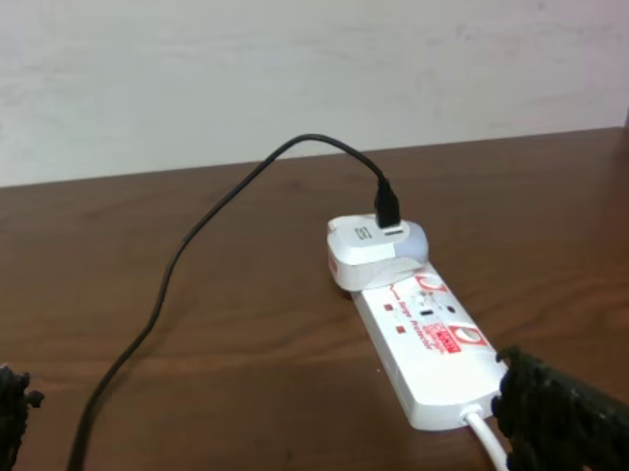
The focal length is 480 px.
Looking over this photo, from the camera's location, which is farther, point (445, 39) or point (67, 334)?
point (445, 39)

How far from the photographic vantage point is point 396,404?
297 mm

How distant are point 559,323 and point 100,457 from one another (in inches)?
12.56

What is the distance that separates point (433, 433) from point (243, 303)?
0.165 metres

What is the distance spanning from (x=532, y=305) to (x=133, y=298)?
1.018ft

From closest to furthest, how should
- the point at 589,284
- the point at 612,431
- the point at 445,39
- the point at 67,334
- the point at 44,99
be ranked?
the point at 612,431 < the point at 67,334 < the point at 589,284 < the point at 44,99 < the point at 445,39

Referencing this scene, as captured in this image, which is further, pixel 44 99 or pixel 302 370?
pixel 44 99

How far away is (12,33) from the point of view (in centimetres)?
48.0

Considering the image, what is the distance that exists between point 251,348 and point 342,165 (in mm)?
318

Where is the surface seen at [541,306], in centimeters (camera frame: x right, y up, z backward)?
(16.6, -5.3, -38.1)

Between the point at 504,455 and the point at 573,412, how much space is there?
20.7cm

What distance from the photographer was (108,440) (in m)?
0.267

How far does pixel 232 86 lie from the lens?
564 mm

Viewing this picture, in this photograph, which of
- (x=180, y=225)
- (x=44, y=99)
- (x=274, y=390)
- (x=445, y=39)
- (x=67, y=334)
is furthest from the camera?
(x=445, y=39)

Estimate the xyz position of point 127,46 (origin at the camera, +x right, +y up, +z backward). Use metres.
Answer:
(-0.212, 0.214, -0.514)

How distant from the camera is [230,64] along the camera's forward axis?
55.1 centimetres

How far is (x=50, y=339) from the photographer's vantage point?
0.336 metres

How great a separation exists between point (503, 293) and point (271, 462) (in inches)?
9.01

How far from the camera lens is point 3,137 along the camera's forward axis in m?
0.533

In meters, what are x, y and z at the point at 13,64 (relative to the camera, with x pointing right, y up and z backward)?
(-0.339, 0.195, -0.495)

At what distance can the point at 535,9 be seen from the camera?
598 millimetres

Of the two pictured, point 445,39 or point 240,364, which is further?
point 445,39

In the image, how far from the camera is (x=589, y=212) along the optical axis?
496 mm
